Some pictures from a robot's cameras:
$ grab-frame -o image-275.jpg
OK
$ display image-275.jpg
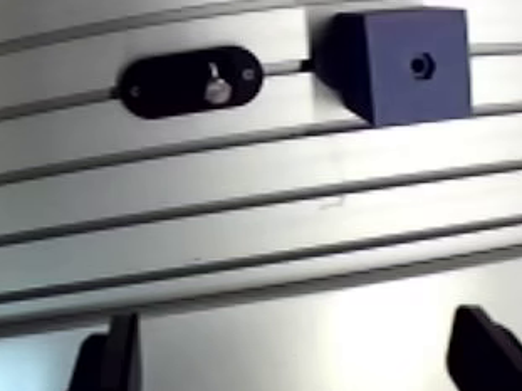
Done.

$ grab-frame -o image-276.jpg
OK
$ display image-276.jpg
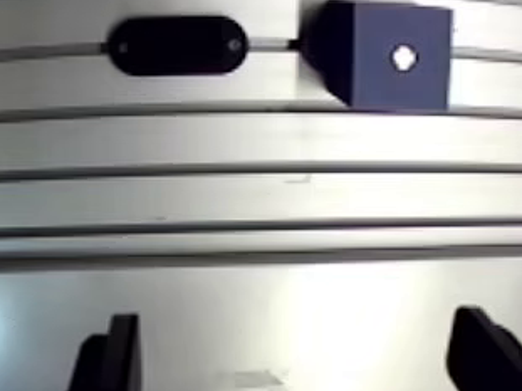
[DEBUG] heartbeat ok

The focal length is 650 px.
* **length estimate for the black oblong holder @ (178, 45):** 4 inches
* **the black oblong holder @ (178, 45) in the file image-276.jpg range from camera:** 18 inches
